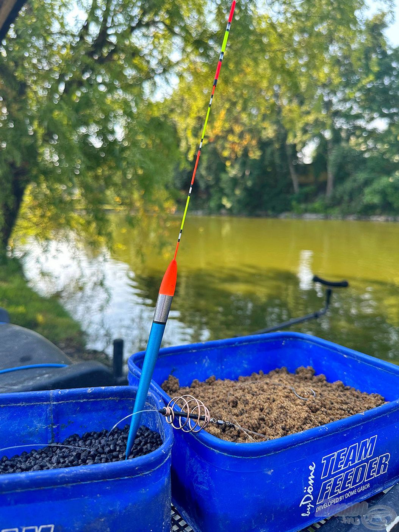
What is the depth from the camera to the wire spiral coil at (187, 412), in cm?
32.6
